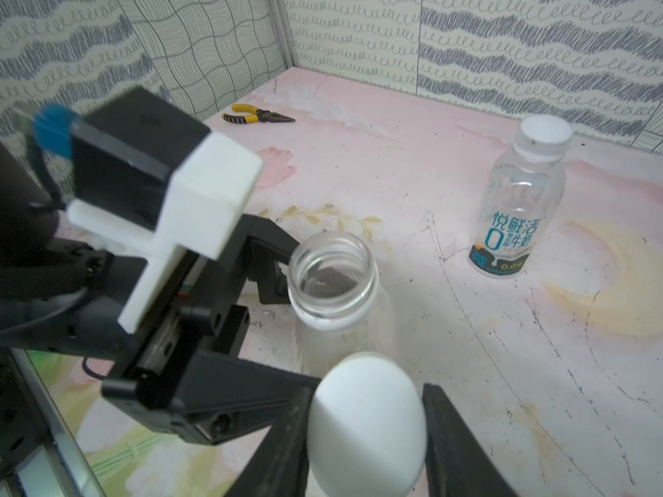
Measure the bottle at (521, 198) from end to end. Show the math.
True span ≈ 15.9 cm
Edges: (496, 276), (549, 115)
Span in the image = √((549 - 496)² + (276 - 115)²) = 169 px
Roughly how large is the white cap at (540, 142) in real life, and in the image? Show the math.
True span ≈ 3.9 cm
Edges: (533, 162), (551, 116)
Span in the image = √((551 - 533)² + (162 - 116)²) = 49 px
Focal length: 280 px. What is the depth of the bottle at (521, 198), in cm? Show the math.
Depth = focal length · true span / span in the image = 280 · 15.9 / 169 = 26.3 cm
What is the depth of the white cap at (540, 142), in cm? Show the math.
Depth = focal length · true span / span in the image = 280 · 3.9 / 49 = 22.3 cm
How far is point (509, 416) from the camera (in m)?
0.250
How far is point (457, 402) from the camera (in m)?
0.260
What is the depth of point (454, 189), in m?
0.429
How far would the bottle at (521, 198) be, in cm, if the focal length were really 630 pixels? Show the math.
Depth = focal length · true span / span in the image = 630 · 15.9 / 169 = 59.3 cm
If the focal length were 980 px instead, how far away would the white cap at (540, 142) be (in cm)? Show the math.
Depth = focal length · true span / span in the image = 980 · 3.9 / 49 = 78.0 cm
